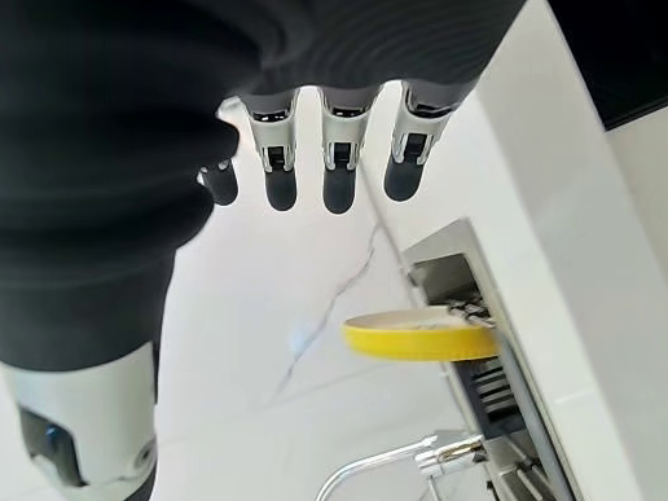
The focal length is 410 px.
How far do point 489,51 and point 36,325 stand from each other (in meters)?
0.10

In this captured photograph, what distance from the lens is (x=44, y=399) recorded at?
62mm

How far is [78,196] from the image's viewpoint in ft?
0.16

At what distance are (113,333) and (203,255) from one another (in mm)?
748

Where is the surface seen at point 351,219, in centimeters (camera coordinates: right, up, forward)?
(3.1, 5.6, 76.0)

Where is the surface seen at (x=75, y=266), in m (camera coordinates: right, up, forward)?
(-0.035, -0.002, 0.052)

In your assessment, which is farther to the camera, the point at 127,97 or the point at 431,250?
the point at 431,250

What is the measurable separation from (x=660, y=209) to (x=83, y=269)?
29.1cm

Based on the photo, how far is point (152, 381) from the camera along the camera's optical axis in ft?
0.24

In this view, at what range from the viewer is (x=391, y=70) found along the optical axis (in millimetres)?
87

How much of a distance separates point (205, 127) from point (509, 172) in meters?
0.19

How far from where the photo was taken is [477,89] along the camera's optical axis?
0.717ft

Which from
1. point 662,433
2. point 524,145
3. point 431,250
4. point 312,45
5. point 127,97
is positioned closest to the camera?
point 127,97

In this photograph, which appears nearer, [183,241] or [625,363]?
[183,241]

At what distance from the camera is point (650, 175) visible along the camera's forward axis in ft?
0.82

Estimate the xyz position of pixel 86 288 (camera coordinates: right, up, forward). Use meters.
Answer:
(-0.036, -0.005, 0.055)

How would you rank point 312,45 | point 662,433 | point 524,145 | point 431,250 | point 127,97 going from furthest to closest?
point 431,250 > point 524,145 > point 662,433 > point 312,45 > point 127,97

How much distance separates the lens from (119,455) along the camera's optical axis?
0.237 feet

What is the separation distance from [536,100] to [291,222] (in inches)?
22.72

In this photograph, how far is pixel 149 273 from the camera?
0.06 metres

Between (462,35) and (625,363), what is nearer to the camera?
(462,35)

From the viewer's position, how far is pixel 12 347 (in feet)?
0.18

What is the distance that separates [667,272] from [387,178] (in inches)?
6.50
